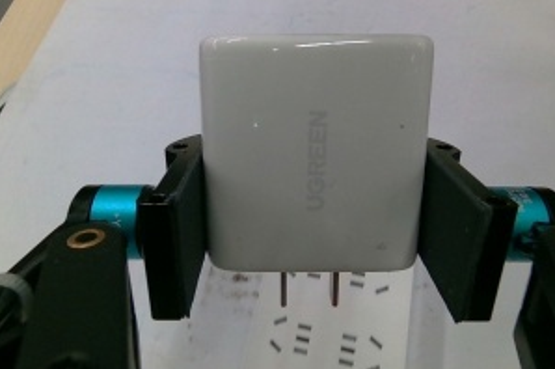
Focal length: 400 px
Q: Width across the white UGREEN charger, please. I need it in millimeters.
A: approximately 47mm
